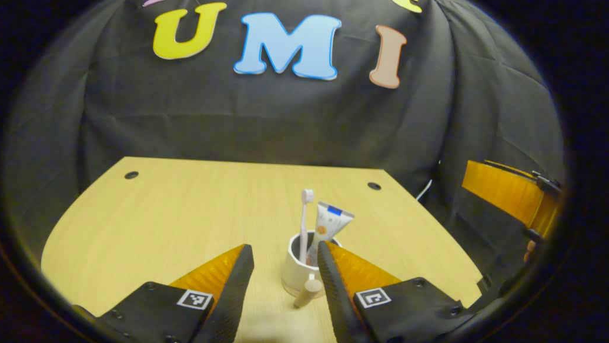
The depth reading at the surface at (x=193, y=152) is 660 millimetres.
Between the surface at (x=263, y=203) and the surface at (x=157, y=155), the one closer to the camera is the surface at (x=263, y=203).
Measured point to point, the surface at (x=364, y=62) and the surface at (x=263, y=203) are 652 millimetres apart.
